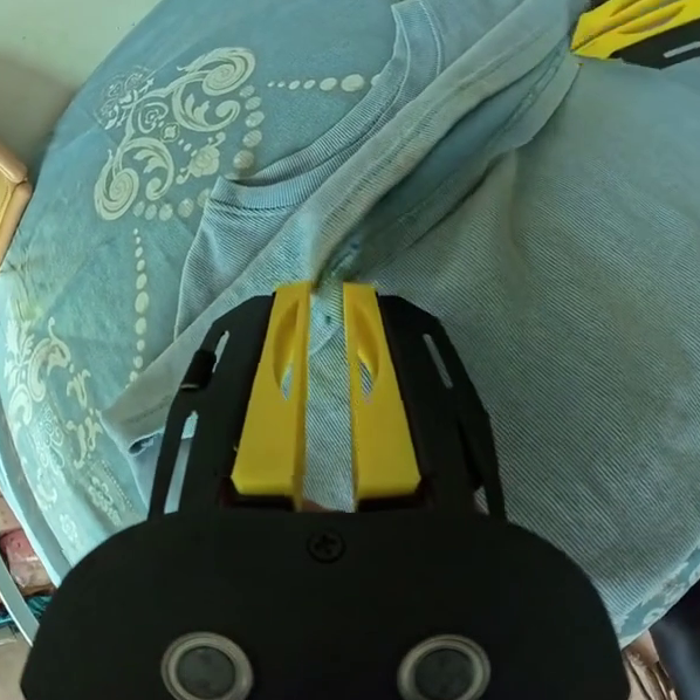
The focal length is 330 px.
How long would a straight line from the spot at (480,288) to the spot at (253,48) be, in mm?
346
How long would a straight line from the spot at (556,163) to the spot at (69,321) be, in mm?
502
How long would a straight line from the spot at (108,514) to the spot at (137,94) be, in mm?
522
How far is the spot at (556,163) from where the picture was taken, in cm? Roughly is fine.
17
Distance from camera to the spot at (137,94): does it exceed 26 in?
no
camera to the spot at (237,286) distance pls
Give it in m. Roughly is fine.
0.23
